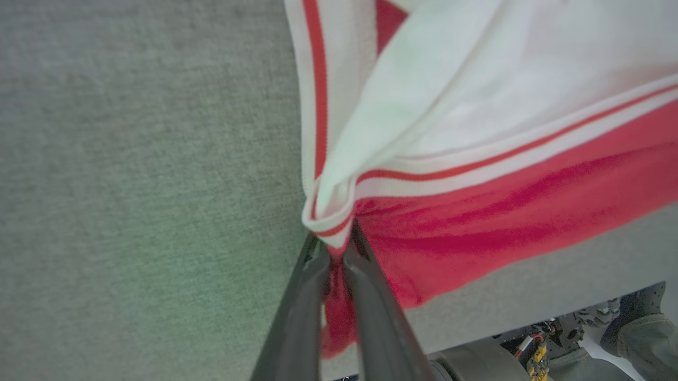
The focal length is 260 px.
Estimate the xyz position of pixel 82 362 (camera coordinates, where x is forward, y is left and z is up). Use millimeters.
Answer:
(103, 109, -78)

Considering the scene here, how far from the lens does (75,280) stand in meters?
0.092

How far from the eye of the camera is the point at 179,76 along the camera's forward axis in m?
0.073

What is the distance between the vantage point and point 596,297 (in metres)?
0.150

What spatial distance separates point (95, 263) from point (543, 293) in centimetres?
21.2

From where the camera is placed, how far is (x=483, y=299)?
0.131 m

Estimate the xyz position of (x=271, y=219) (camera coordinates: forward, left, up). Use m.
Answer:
(0.093, 0.023, -0.014)

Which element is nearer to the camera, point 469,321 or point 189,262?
point 189,262

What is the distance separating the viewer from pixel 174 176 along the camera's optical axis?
0.270 ft

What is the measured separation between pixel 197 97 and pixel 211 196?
1.25 inches

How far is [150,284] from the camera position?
9.6 centimetres

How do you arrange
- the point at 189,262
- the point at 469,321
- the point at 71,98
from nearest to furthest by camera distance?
the point at 71,98
the point at 189,262
the point at 469,321

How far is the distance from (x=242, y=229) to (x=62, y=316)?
83 millimetres

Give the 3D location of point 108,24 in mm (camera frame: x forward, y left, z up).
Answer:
(67, 61, 42)

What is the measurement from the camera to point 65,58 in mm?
68

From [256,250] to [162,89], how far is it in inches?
2.39

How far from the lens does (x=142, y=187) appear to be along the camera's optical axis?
82 millimetres

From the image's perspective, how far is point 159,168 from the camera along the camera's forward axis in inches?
3.18

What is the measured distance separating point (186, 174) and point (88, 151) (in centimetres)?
2.9

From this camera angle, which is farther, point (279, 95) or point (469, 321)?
point (469, 321)

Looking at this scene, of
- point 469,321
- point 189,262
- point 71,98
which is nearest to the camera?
point 71,98

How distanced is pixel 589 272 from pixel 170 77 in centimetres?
21.9

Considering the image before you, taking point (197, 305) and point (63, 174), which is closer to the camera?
point (63, 174)
